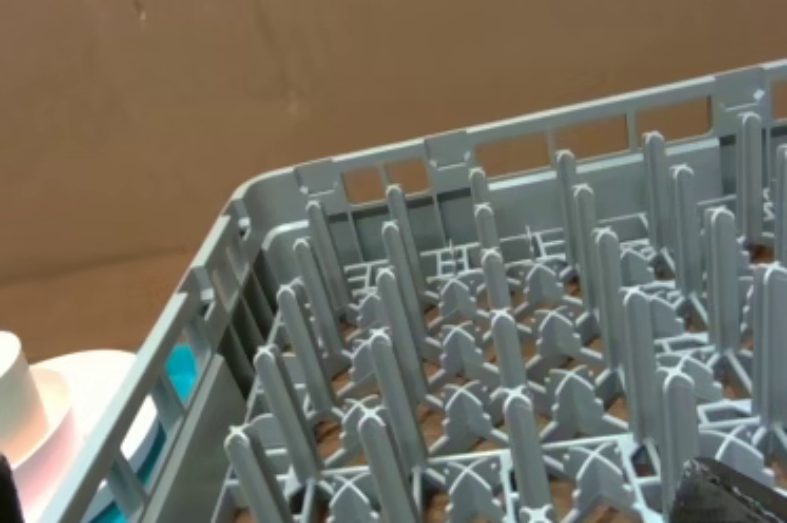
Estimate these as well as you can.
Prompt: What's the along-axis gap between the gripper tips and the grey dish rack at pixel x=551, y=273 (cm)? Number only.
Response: 30.1

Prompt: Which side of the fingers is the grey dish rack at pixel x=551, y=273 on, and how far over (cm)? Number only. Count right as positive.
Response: 12.6

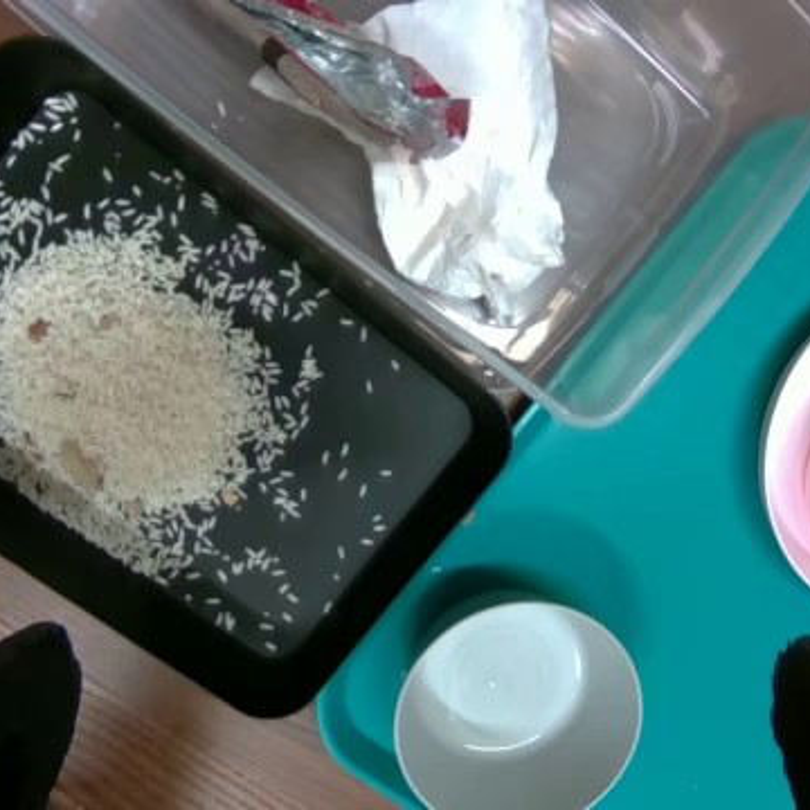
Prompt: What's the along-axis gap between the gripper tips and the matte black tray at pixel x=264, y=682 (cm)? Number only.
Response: 20.0

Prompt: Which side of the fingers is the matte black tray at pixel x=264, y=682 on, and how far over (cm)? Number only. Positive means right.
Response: -8.4

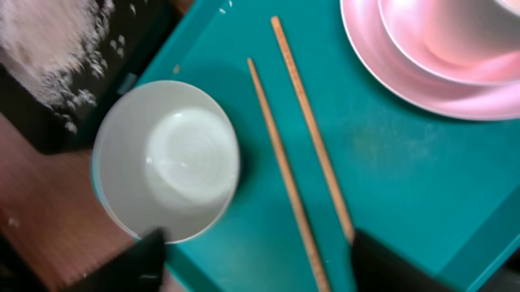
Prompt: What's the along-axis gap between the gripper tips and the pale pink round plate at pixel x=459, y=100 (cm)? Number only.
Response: 11.1

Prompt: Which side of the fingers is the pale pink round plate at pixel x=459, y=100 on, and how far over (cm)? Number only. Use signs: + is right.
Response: 14.2

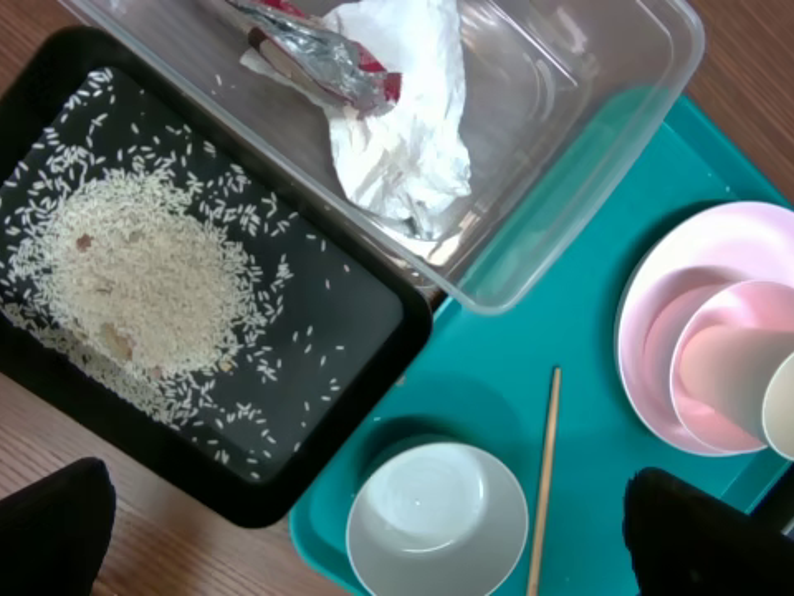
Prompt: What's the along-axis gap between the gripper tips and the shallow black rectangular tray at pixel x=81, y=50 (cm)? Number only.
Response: 27.7

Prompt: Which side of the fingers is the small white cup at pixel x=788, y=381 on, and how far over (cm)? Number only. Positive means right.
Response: 24.6

